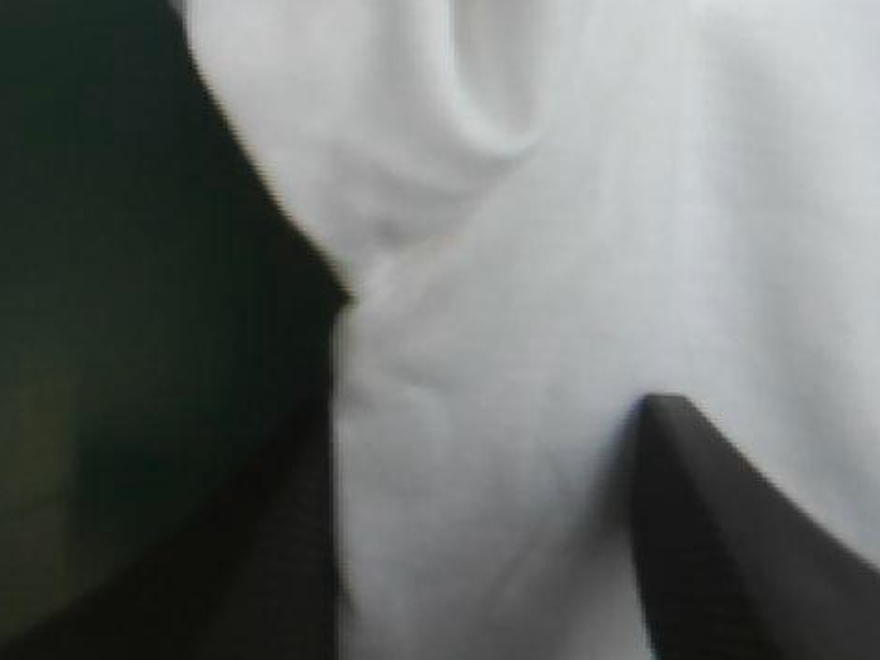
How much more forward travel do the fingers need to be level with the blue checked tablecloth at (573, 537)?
Not found.
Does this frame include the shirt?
Yes.
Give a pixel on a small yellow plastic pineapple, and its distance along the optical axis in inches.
Small yellow plastic pineapple not found.
